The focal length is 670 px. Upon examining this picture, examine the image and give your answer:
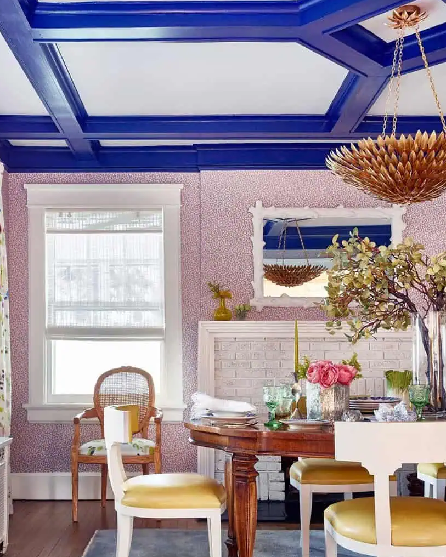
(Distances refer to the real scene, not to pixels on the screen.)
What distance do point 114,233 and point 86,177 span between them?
0.50m

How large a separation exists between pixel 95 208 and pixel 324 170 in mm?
1802

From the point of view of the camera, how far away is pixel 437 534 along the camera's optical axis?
2.32 meters

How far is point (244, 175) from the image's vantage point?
17.2 ft

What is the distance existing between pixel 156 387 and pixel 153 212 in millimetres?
1358

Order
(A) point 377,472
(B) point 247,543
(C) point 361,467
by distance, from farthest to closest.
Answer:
(C) point 361,467, (B) point 247,543, (A) point 377,472

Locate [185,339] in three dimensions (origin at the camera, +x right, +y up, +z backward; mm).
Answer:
(-291, -470, -5158)

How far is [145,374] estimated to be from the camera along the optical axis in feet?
16.1

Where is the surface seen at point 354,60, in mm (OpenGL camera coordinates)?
(659, 1095, -3396)

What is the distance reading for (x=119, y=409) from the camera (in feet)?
9.80

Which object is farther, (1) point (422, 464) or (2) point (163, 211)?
(2) point (163, 211)

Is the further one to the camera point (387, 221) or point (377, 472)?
point (387, 221)

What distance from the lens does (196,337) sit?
516 cm

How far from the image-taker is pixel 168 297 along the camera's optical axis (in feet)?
16.9

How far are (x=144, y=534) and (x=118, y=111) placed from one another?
266 cm

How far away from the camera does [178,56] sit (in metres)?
3.54

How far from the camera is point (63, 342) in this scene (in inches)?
205

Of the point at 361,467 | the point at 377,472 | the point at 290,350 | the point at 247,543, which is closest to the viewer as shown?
the point at 377,472

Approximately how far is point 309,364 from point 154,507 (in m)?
0.91

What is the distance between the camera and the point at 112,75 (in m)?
3.81

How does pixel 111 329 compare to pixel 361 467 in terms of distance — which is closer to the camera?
pixel 361 467

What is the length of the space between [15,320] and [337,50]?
127 inches

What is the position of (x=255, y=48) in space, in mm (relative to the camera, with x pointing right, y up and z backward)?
(164, 1169, -3437)
